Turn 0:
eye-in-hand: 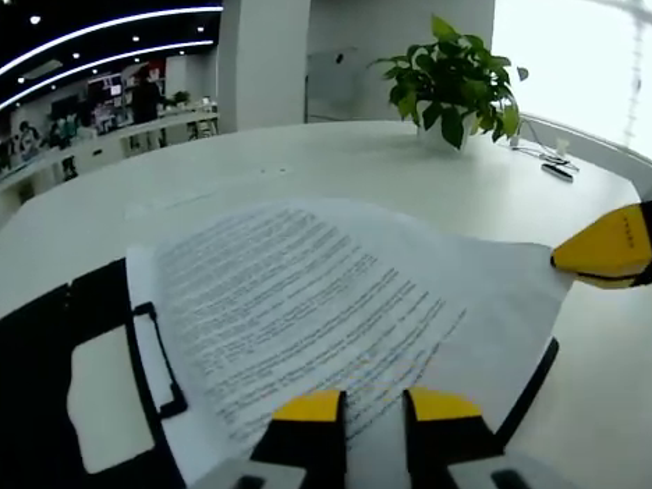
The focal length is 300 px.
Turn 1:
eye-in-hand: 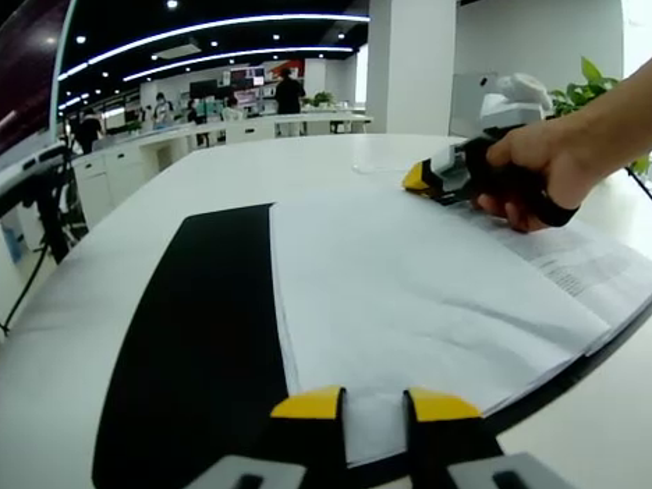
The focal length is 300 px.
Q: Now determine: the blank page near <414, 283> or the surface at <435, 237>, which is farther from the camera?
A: The surface at <435, 237>.
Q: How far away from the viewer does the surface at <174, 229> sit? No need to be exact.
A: 31 centimetres.
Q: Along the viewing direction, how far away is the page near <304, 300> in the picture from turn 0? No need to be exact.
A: 18 centimetres.
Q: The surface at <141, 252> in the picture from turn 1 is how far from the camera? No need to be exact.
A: 26 centimetres.
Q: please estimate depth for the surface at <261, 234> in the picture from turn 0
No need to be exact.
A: 25 centimetres.
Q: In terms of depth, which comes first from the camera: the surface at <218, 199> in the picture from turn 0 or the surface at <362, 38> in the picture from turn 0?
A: The surface at <218, 199> in the picture from turn 0.
